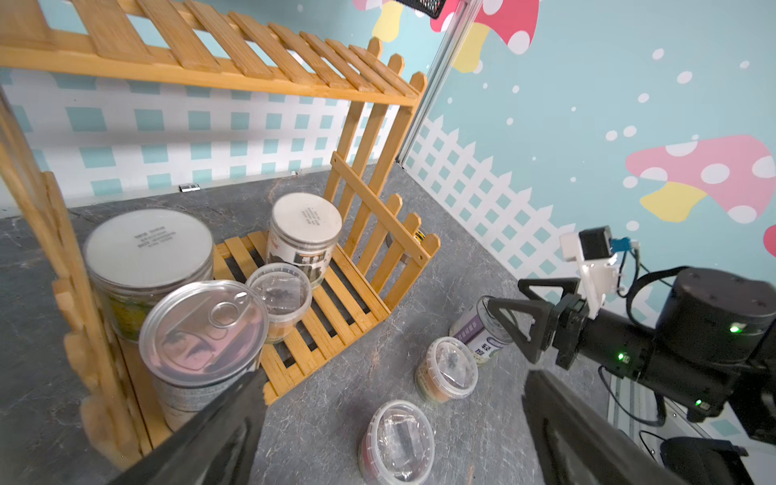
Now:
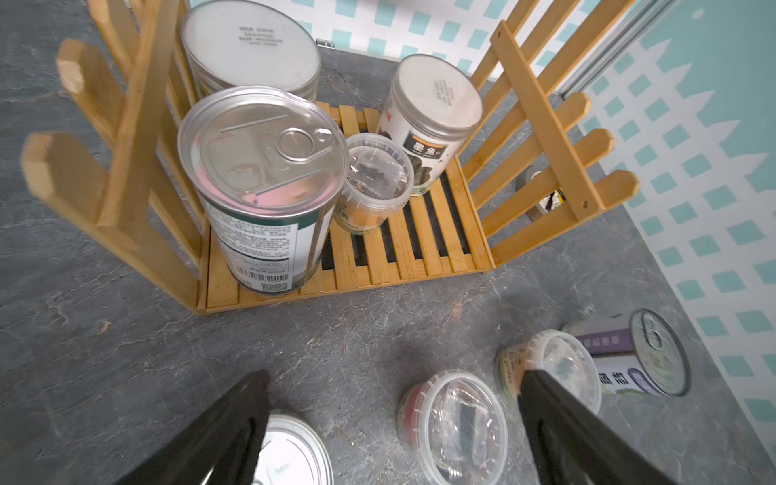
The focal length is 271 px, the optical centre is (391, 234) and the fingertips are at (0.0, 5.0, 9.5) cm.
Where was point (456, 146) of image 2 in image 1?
[332, 248]
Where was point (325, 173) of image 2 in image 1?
[253, 323]
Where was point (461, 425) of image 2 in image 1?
[401, 439]
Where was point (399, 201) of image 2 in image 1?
[306, 305]
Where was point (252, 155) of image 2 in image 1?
[196, 337]
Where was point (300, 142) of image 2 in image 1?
[227, 311]
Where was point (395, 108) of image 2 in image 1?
[279, 240]
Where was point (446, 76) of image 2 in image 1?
[309, 203]
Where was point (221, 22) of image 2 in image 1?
[116, 239]
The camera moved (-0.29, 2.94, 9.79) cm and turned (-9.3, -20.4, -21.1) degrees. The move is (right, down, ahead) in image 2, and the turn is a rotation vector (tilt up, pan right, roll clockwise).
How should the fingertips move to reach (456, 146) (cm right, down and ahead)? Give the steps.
Same point in image 1: (332, 248)
Lens distortion: small, but non-square pixels can throw off triangulation
Depth ≈ 24.6 cm
Right of the camera ≈ 5.8 cm
Down from the camera ≈ -7.5 cm
Offset = (right, down, depth) − fingertips = (5.8, -7.5, 24.6) − (0.0, 5.0, 9.5) = (5.8, -12.5, 15.1) cm
Is that point where the fingertips would close? no
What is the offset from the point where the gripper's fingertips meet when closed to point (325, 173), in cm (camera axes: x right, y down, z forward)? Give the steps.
Same point in image 1: (253, 323)
Lens distortion: small, but non-square pixels can throw off triangulation
Depth ≈ 14.0 cm
Right of the camera ≈ -3.4 cm
Down from the camera ≈ -3.0 cm
Offset = (right, down, depth) − fingertips = (-3.4, -3.0, 14.0) − (0.0, 5.0, 9.5) = (-3.4, -8.0, 4.5) cm
Is that point where the fingertips would close? no
